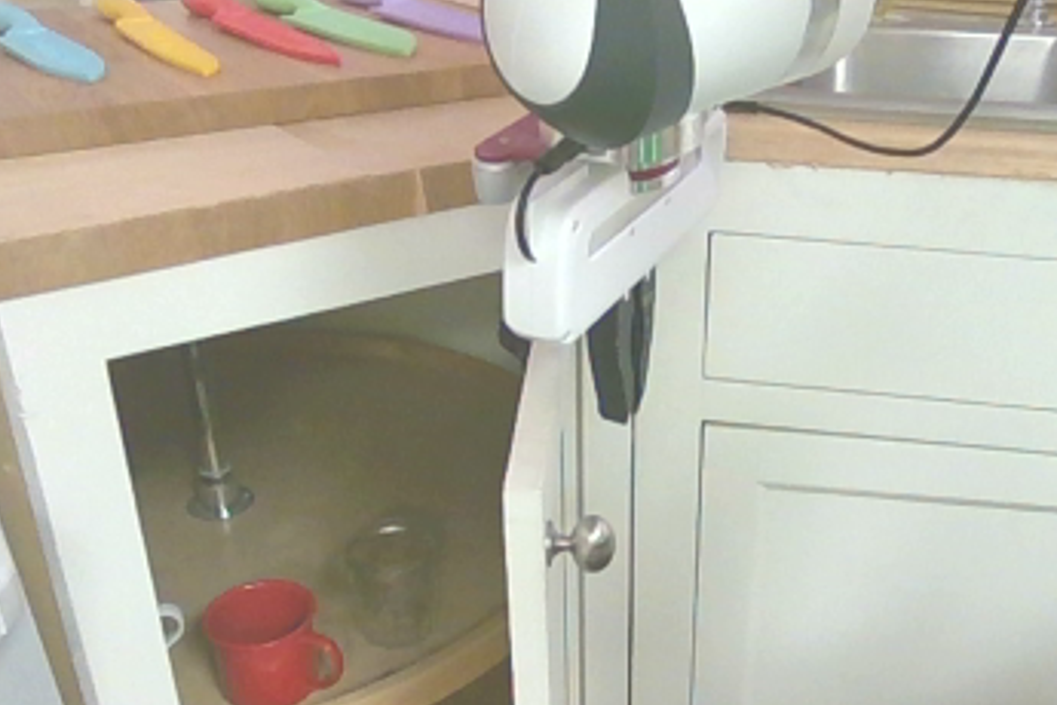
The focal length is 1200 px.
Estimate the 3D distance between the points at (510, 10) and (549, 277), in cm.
14.9
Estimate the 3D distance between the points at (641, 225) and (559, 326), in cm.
9.0
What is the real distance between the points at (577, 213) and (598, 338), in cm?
12.0
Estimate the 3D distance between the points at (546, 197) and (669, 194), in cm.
11.4
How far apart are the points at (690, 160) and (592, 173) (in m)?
0.109
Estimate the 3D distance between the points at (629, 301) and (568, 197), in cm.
11.2
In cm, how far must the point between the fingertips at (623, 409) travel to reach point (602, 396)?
1.9
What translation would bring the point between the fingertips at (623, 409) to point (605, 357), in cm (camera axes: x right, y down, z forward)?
-1.0, -3.0, -3.7
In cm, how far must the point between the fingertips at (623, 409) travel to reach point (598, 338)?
6.2
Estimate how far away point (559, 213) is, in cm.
56.4
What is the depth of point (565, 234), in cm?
56.9
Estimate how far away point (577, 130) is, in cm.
46.9
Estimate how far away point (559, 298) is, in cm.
58.0
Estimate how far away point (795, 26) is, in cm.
48.5
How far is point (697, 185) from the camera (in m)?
0.696
